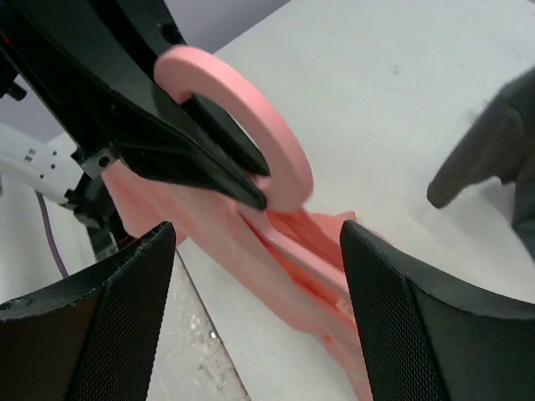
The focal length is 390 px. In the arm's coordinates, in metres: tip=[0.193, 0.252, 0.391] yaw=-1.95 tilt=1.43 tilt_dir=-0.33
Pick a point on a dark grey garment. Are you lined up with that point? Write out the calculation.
Dark grey garment: at (517, 143)
Spot straight below the gripper: (360, 342)
Error right in the picture ≈ 0.185 m
Error up in the picture ≈ 0.154 m
Picture right, in the arm's axes = (cos(yaw), sin(yaw)) = (cos(-1.95), sin(-1.95)) = (-0.370, -0.929)
Picture up, in the arm's axes = (-sin(yaw), cos(yaw)) = (0.929, -0.370)
Move = error right × picture right + error up × picture up = 0.185 × (-0.370, -0.929) + 0.154 × (0.929, -0.370) = (0.075, -0.229) m
New position = tip + move = (0.193, 0.252) + (0.075, -0.229) = (0.268, 0.023) m
Length of the move = √(0.075² + (-0.229)²) = 0.241 m
Lined up (within 0.02 m)? 0.241 ≥ 0.02, so no
